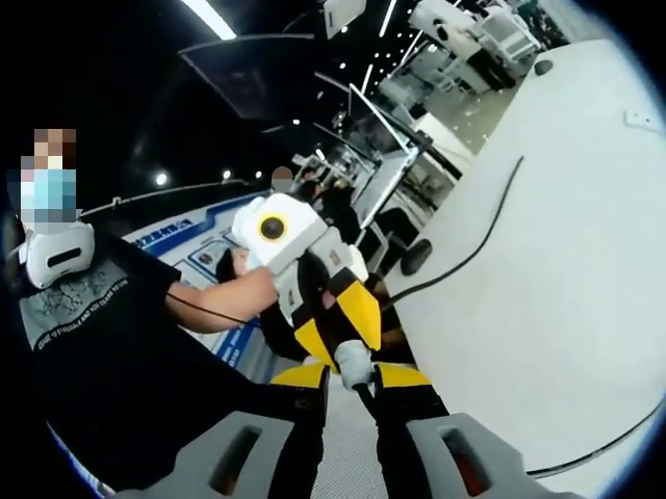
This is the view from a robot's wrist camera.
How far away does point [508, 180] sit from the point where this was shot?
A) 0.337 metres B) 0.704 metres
A)
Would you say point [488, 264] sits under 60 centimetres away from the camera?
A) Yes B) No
A)
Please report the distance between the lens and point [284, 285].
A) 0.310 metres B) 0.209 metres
B)
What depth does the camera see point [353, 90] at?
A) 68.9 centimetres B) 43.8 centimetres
B)
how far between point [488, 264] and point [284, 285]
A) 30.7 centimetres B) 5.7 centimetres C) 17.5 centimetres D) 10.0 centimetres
A)
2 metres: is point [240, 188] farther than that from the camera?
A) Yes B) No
A)
